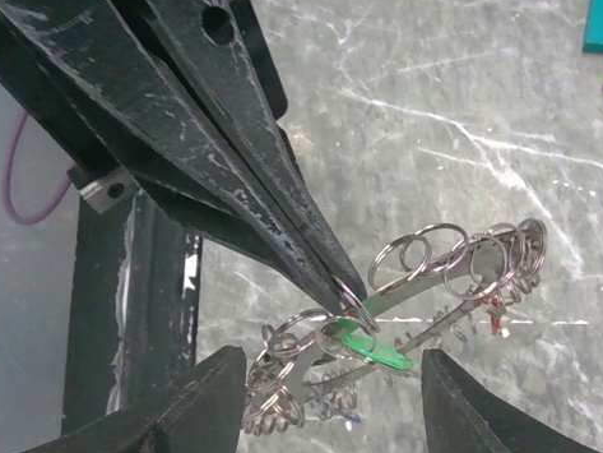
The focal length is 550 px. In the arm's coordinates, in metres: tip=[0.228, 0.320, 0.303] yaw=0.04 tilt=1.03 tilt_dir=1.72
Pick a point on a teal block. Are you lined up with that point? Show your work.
Teal block: at (602, 37)
Where the gripper would land if it went straight down: (346, 360)
Offset right in the image ≈ 0.153 m
Offset up in the image ≈ 0.256 m
Image right, in the arm's axes = (cos(yaw), sin(yaw)) = (cos(0.04), sin(0.04)) = (0.999, 0.040)
Image up, in the arm's axes = (-sin(yaw), cos(yaw)) = (-0.040, 0.999)
Move = offset right · image right + offset up · image up = 0.153 · (0.999, 0.040) + 0.256 · (-0.040, 0.999) = (0.143, 0.262) m
New position = tip + move = (0.228, 0.320) + (0.143, 0.262) = (0.371, 0.582) m
Distance to move = √(0.143² + 0.262²) = 0.298 m
Lined up (within 0.02 m)? 0.298 ≥ 0.02, so no
